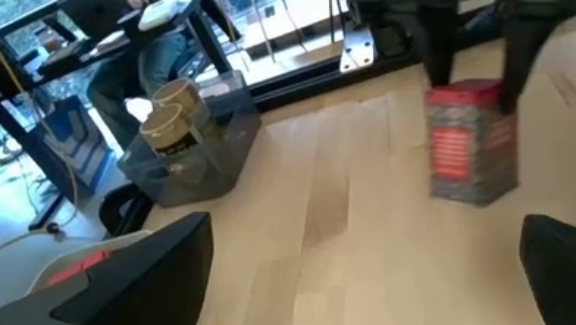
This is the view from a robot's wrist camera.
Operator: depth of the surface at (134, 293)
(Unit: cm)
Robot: 7.3
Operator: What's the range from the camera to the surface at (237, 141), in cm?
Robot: 64.2
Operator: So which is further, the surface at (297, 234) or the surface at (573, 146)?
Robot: surface at (297, 234)
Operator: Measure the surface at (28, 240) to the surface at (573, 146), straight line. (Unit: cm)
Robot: 292.4
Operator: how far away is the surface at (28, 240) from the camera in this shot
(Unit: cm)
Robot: 274.4
